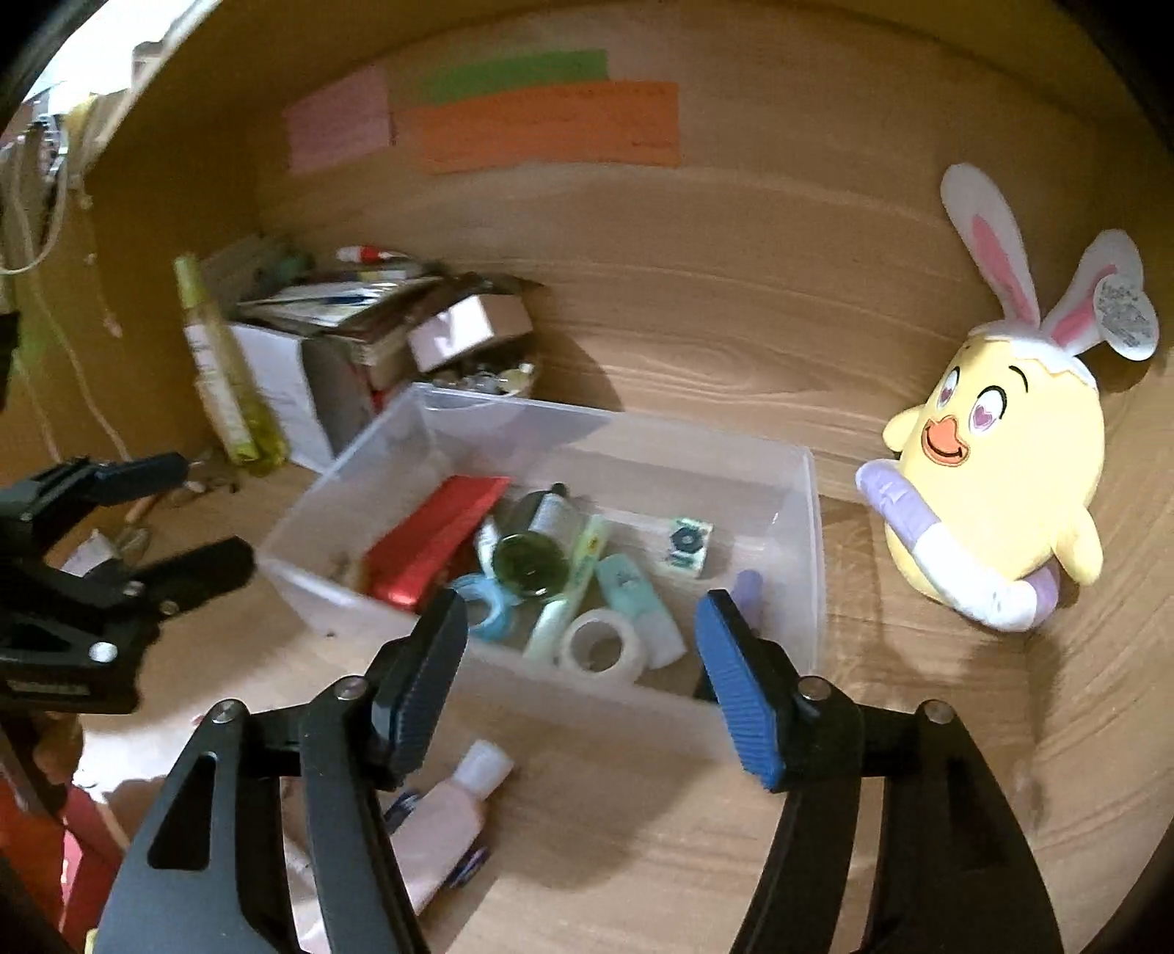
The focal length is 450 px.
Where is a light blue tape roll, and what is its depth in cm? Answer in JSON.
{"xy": [475, 588], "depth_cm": 23.7}
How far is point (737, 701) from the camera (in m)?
0.081
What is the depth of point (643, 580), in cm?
24.2
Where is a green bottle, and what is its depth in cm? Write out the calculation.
Location: (532, 558)
Edges: (504, 530), (572, 548)
Apparent size = sqrt((572 - 504)**2 + (548 - 530)**2) = 70 px
Actual size ~ 3.6 cm
Distance = focal length * actual size / apparent size = 450 * 3.6 / 70 = 23.1 cm
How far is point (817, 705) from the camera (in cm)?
6.7
